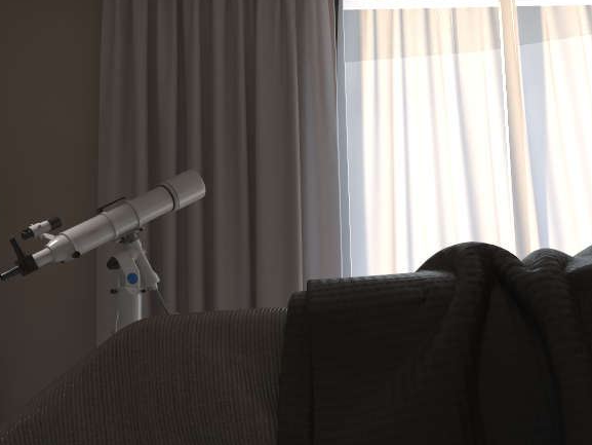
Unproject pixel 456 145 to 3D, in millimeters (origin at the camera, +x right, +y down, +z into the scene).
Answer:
(728, -349, 4066)

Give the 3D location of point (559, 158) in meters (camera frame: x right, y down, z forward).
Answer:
(1.17, -0.28, 3.94)

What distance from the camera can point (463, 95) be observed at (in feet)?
13.2

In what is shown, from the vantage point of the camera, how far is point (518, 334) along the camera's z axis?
63 centimetres

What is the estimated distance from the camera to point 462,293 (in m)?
0.65

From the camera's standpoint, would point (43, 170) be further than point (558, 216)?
Yes

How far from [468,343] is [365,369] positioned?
8 cm

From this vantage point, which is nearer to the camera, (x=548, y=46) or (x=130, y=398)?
(x=130, y=398)

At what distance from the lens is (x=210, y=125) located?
13.4ft

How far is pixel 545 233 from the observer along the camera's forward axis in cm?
394

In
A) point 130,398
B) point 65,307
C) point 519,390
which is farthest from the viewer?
point 65,307

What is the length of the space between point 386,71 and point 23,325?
1941mm

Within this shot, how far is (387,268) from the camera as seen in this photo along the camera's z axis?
3881 mm

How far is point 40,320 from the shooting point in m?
4.03

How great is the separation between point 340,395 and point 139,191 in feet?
11.2

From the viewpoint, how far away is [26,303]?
405cm

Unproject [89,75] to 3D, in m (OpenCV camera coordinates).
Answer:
(-0.92, -0.66, 4.25)

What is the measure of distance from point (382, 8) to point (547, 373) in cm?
368

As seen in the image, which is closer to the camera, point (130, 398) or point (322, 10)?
point (130, 398)

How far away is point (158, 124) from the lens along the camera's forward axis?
405 cm

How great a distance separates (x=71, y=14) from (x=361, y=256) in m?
1.74

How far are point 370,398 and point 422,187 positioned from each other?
3390 mm

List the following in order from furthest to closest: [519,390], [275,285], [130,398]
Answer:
1. [275,285]
2. [130,398]
3. [519,390]
